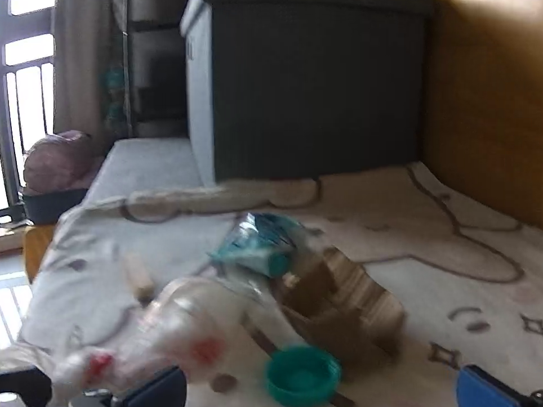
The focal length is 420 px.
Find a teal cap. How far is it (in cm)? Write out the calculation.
Pixel: (302, 375)
Edges: (265, 365), (336, 389)
Apparent size = √((336 - 265)² + (389 - 365)²) = 75 px
Actual size ≈ 5.1 cm
Distance from the camera = focal length × actual size / apparent size = 420 × 5.1 / 75 = 28.6 cm
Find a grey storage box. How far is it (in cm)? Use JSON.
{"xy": [310, 83], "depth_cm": 57.7}
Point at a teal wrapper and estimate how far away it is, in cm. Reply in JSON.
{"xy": [259, 241], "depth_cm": 38.6}
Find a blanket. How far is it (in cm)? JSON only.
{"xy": [512, 235], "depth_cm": 49.2}
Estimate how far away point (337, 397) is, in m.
0.27
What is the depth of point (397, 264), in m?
0.44
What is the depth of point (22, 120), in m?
1.51
